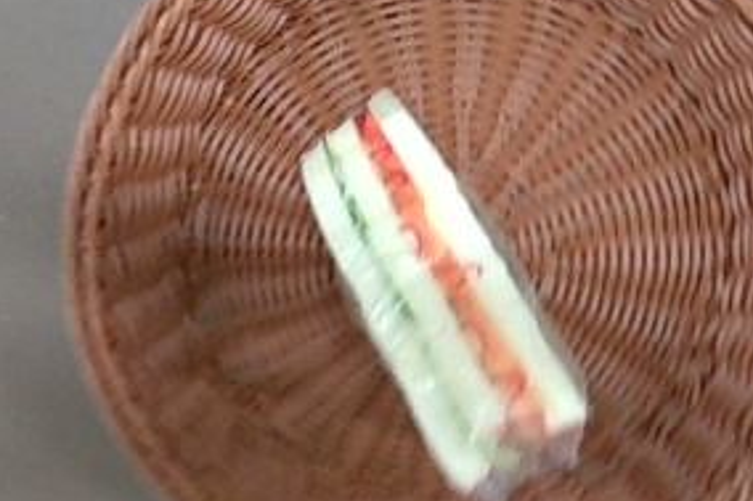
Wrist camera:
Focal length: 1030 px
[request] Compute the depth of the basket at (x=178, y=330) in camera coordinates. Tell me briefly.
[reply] Around 0.426 metres.
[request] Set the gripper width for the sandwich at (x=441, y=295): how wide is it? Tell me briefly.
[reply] I'd say 0.053 metres.
